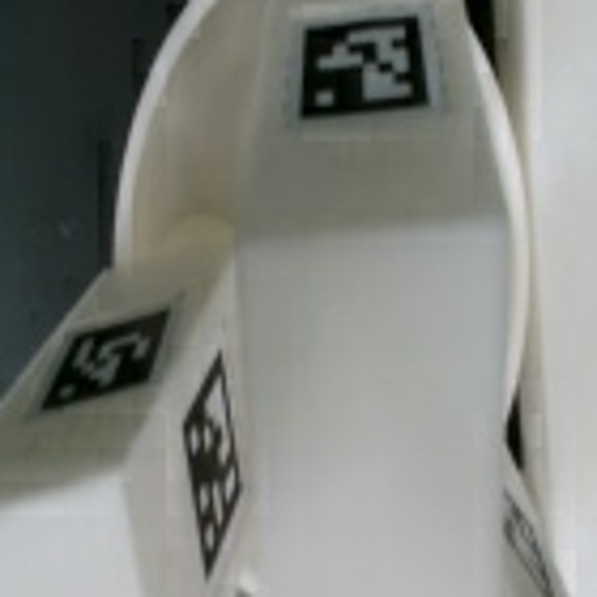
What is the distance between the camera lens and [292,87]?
104mm

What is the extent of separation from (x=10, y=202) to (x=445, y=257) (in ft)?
0.480

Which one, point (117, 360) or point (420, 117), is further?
point (117, 360)

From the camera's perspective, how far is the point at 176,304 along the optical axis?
14.1cm

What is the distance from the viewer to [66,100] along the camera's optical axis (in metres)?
0.187

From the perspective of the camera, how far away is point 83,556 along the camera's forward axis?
0.355ft

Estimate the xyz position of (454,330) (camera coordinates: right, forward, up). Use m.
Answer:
(0.021, 0.088, -0.002)

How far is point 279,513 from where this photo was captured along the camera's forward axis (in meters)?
0.093

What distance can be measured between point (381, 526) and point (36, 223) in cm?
13.4

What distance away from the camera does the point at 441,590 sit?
9.7cm

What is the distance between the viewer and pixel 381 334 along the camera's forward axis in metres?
0.088

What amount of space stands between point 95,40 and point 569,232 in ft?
0.408

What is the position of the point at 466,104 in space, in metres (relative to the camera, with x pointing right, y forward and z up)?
(0.024, 0.097, 0.016)

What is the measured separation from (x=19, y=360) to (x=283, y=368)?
140 mm

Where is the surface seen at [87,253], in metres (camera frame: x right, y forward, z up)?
(-0.059, 0.196, 0.007)

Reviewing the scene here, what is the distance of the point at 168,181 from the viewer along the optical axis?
0.549ft

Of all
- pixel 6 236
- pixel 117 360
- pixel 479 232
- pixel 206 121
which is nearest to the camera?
pixel 479 232

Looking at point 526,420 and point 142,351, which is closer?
point 142,351

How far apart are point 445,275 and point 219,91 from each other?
0.299 feet

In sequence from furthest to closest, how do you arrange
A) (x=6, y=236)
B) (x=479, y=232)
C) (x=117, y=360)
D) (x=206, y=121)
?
(x=6, y=236)
(x=206, y=121)
(x=117, y=360)
(x=479, y=232)

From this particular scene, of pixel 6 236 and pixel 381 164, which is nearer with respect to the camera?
pixel 381 164

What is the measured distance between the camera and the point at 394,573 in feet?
0.315

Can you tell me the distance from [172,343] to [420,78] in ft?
0.185
